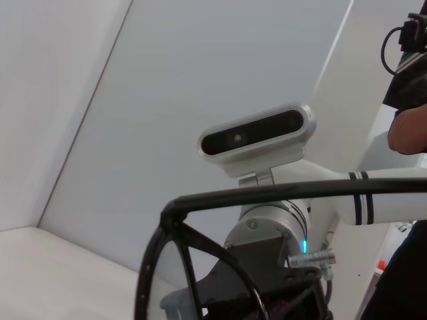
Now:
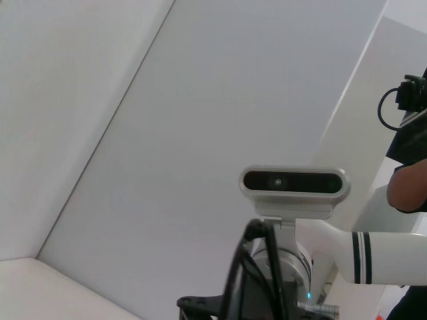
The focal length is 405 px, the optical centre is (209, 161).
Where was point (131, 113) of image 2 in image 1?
[118, 73]
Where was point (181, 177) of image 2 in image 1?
[175, 137]
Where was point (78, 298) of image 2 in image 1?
[82, 262]
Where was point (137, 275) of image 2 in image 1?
[139, 236]
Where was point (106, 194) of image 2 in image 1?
[100, 159]
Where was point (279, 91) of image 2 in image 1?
[269, 39]
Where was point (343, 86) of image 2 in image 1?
[336, 29]
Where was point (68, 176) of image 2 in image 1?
[59, 143]
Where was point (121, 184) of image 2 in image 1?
[114, 148]
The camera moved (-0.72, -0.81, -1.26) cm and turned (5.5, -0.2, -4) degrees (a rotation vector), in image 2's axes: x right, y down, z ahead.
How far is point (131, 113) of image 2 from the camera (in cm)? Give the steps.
Match in image 1: (118, 73)
Lens distortion: small
Corrected for the turn = (118, 73) rotated by (-5.5, 0.2, 4) degrees = (126, 107)
Disparity in y = 107 - 113 = -6 px, too small to triangulate
Depth by eye ≈ 82.1 cm
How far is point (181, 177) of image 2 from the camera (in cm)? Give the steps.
Match in image 1: (175, 137)
Lens distortion: small
Corrected for the turn = (175, 137) rotated by (-5.5, 0.2, 4) degrees = (177, 174)
Disparity in x = 177 - 181 = -4 px, too small to triangulate
Depth by eye ≈ 78.5 cm
